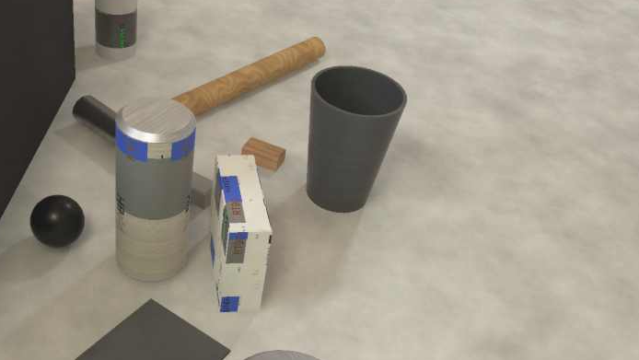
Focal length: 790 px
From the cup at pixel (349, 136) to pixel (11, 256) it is 0.27m.
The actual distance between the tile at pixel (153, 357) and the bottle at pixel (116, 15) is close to 0.40m.
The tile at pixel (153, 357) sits 0.53m from the camera.
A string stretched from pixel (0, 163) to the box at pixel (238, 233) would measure 0.21m.
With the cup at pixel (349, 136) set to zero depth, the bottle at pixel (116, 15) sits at 0.17m.
